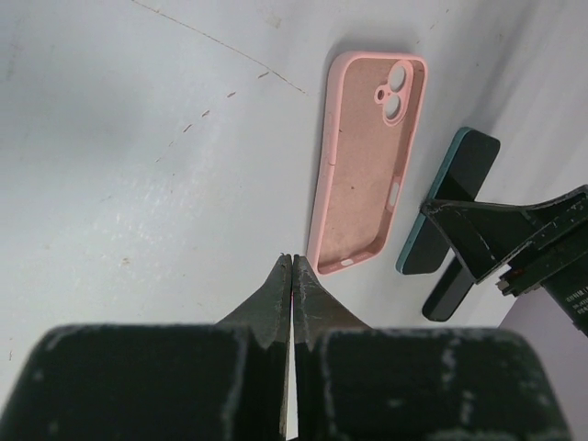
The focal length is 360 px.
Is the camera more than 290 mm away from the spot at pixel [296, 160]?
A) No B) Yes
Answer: A
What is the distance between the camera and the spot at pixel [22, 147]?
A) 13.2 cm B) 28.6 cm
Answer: A
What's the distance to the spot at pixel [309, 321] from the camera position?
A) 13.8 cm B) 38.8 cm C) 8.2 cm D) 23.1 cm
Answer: C
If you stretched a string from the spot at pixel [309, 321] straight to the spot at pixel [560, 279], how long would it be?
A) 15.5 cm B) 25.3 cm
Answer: B
